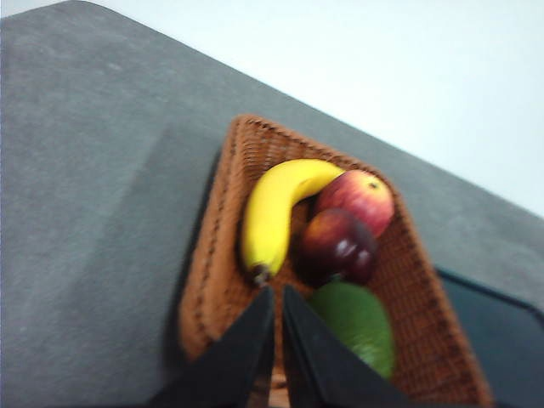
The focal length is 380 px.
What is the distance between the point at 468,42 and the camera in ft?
2.281

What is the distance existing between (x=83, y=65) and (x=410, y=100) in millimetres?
575

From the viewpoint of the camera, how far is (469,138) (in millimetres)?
809

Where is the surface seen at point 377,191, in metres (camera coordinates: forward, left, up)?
(0.368, -0.095, 0.012)

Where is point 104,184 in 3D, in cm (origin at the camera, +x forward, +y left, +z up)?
(32.4, 14.5, 1.6)

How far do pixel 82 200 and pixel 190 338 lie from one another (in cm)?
17.4

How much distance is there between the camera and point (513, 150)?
826 millimetres

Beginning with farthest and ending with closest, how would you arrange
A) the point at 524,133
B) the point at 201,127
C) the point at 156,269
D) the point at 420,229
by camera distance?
the point at 524,133
the point at 420,229
the point at 201,127
the point at 156,269

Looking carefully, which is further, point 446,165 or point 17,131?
point 446,165

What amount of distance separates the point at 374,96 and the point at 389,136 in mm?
97

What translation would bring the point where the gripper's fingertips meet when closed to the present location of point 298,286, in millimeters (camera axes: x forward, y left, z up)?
(198, -16, -39)

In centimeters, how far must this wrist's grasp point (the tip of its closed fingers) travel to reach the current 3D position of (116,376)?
14.2

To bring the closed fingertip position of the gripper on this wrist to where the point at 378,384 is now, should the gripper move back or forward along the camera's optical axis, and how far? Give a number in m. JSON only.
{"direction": "back", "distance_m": 0.051}

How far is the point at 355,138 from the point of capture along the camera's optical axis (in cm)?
73.6

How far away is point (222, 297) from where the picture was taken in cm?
25.3

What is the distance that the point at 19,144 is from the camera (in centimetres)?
31.5

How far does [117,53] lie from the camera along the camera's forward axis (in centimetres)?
54.1

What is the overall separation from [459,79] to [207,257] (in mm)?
694

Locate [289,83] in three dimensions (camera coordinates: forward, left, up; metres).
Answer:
(0.741, -0.021, 0.232)

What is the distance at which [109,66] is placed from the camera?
49.7 centimetres

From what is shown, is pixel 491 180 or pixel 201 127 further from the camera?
pixel 491 180

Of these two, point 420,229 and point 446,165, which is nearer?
point 420,229

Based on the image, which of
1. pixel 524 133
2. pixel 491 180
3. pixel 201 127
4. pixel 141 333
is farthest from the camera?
pixel 491 180

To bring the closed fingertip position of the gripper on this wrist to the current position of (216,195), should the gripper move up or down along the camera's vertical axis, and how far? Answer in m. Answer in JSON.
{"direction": "up", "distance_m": 0.036}

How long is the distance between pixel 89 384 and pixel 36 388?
2.5 centimetres

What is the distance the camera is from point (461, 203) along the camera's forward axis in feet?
2.353

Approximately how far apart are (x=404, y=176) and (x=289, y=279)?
44.3 cm
